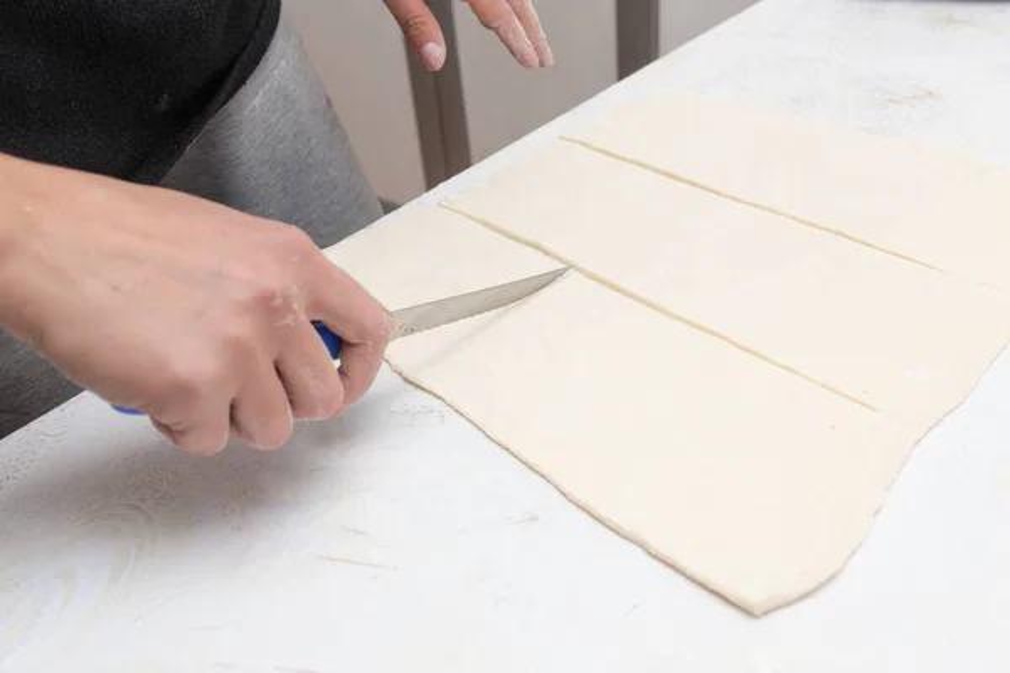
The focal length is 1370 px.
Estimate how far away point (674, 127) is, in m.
0.772
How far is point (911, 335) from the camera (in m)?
0.590
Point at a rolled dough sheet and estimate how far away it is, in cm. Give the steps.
Pixel: (642, 414)
Opposite edges: (344, 243), (859, 540)
Size in pixels = √((859 - 344)² + (540 - 243)²) = 595 px
Physical size ≈ 24.7 cm
Depth = focal length × physical size / size in pixels = 1370 × 24.7 / 595 = 56.9 cm
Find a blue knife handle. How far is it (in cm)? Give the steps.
Pixel: (320, 330)
Opposite edges: (120, 413), (339, 337)
Size in pixels = √((339 - 120)² + (413 - 337)²) = 232 px
Physical size ≈ 9.2 cm
Depth = focal length × physical size / size in pixels = 1370 × 9.2 / 232 = 54.3 cm
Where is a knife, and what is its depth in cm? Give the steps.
Pixel: (440, 312)
Opposite edges: (113, 406), (564, 271)
Size in pixels = √((564 - 113)² + (406 - 271)²) = 471 px
Physical size ≈ 21.2 cm
Depth = focal length × physical size / size in pixels = 1370 × 21.2 / 471 = 61.7 cm
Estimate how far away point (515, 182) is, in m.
0.745
